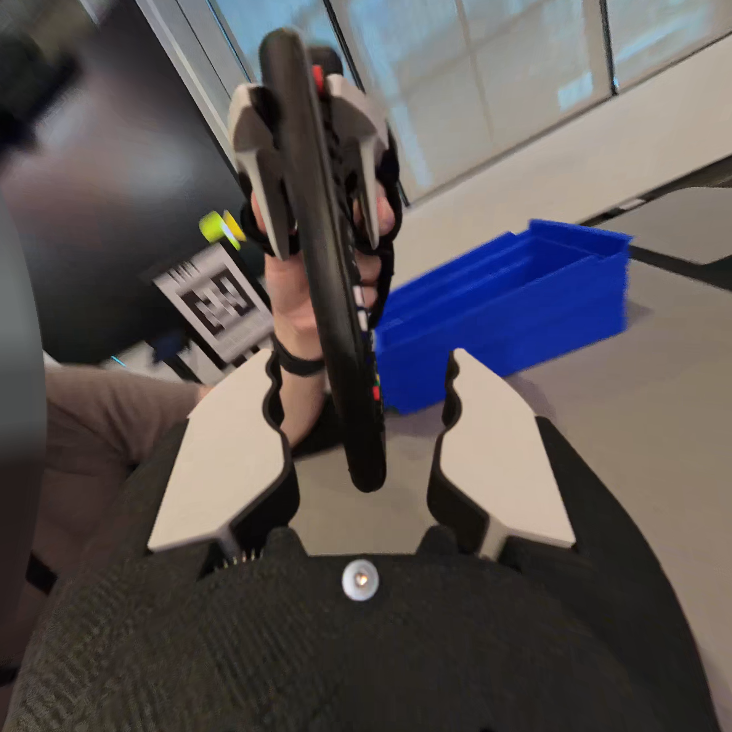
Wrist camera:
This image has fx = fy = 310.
Q1. How far apart are the grey worktop at (633,396) and the blue bin at (515,301) in real space, point to point?
A1. 12.9 cm

Q2. Quick check: how far is the surface at (135,103) from the surface at (24,174)?
A2. 63.5 cm

Q3. what depth is the surface at (24,174) at
A3. 130.3 cm

Q4. What's the range from the camera to the surface at (135,103)?
A4. 114.4 cm

Q5. Find the real distance, not the image one, between the surface at (425,473) and the surface at (201,227).
A5. 148.3 cm

Q6. How far away from the viewer does the blue bin at (515,301) sit?
A6. 30.7 cm

Q7. What's the camera's distance to the grey worktop at (633,396)?
A7. 26.5 cm

Q8. whats closer to the camera the surface at (593,52) or the surface at (370,143)
A8. The surface at (370,143)

